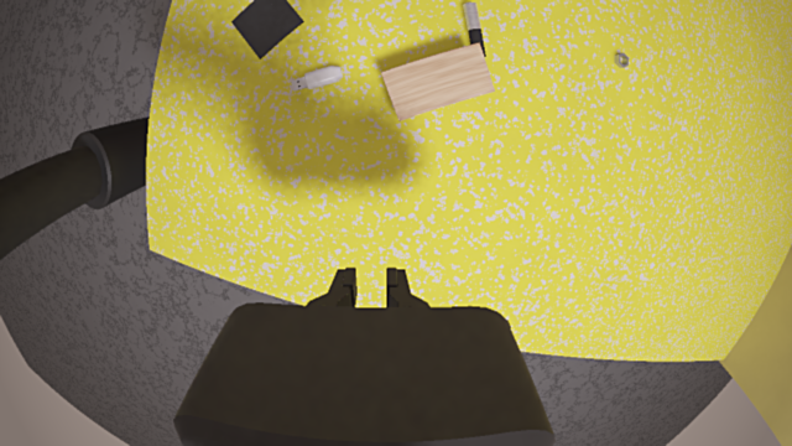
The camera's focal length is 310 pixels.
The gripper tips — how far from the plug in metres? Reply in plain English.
Roughly 0.147 m.
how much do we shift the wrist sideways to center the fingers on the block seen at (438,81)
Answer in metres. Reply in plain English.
Estimate: 0.042 m right.
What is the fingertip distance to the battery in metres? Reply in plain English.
About 0.191 m straight-line.
